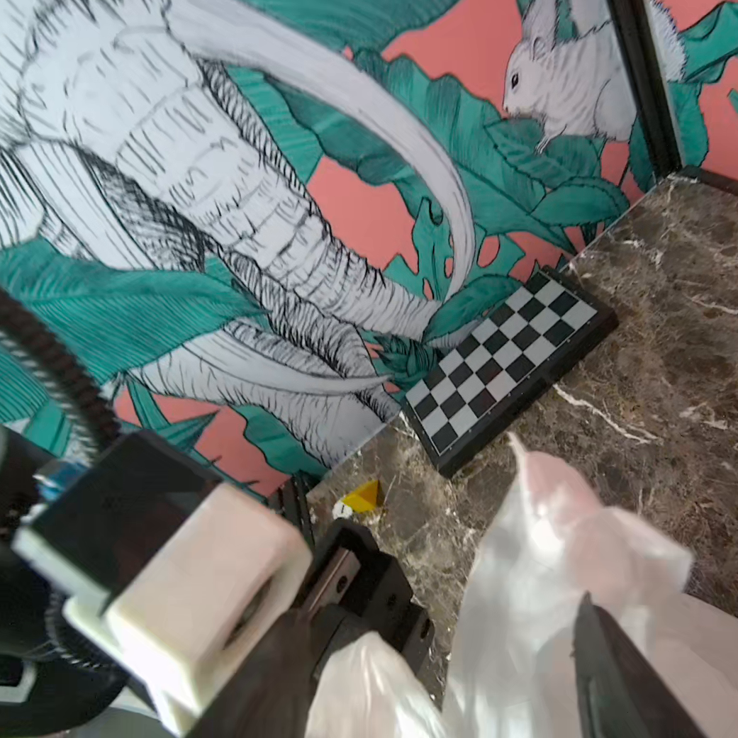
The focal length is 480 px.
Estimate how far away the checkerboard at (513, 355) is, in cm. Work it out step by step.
Actual size ≈ 27.5 cm
Endpoints: (422, 441), (583, 291)
Apparent size = √((583 − 422)² + (441 − 291)²) = 220 px
Distance = focal length × actual size ÷ apparent size = 480 × 27.5 ÷ 220 = 60.0 cm
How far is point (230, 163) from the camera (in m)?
0.51
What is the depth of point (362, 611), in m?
0.17
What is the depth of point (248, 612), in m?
0.09
